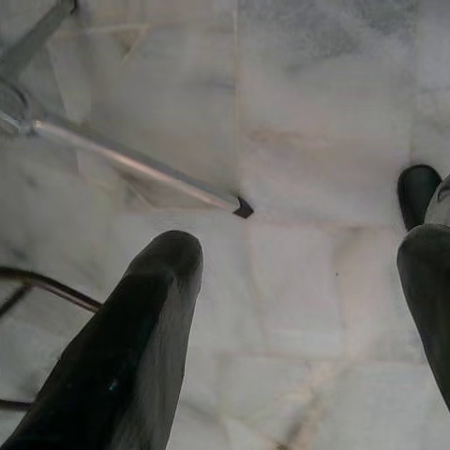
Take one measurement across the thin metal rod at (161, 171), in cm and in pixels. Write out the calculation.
True size ≈ 31.5 cm
Edge pixels: (34, 120), (240, 203)
Size in pixels = √((240 − 34)² + (203 − 120)²) = 222 px
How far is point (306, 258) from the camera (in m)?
0.645
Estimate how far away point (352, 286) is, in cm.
64.2
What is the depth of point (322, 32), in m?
0.552
